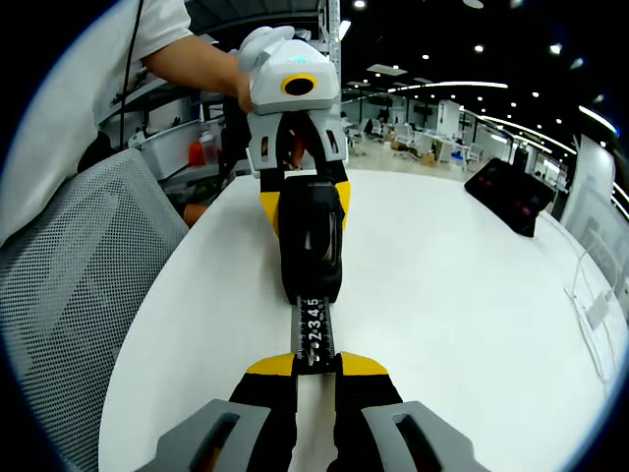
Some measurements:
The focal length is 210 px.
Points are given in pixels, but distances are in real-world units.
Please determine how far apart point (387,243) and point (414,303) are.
0.09 m
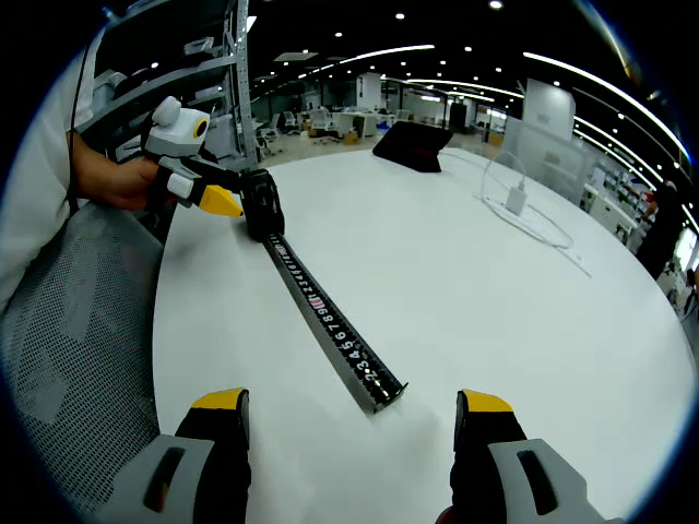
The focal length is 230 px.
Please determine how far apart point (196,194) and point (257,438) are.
0.21 m
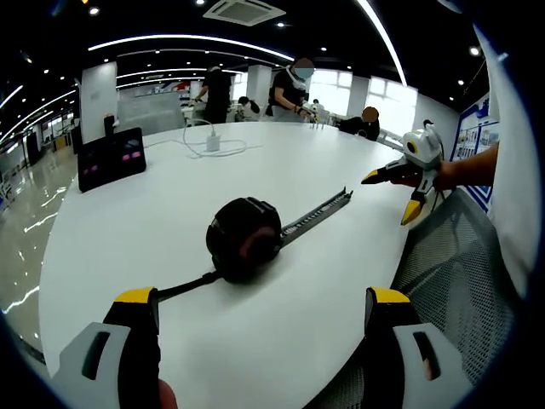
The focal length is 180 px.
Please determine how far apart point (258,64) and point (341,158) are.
6.04 m
